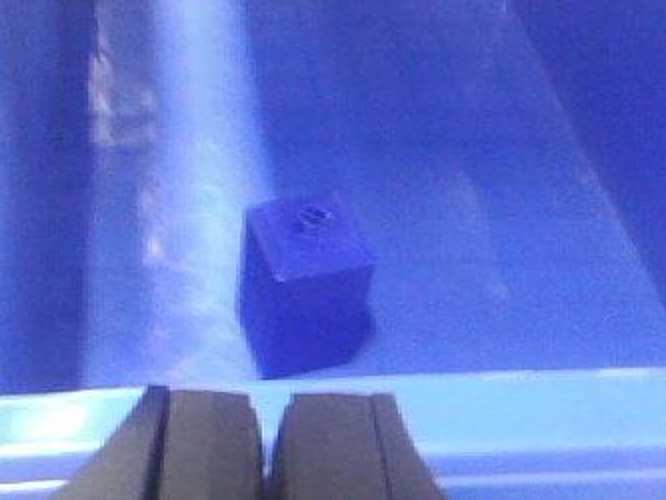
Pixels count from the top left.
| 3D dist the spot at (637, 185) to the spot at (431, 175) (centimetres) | 10.7 |
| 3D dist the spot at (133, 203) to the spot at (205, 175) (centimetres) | 4.6 |
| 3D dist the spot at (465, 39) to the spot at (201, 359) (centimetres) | 32.3 |
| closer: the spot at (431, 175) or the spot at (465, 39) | spot at (431, 175) |
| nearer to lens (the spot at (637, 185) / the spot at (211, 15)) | spot at (637, 185) |
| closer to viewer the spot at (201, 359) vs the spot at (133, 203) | spot at (201, 359) |
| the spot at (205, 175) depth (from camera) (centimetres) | 54.0 |
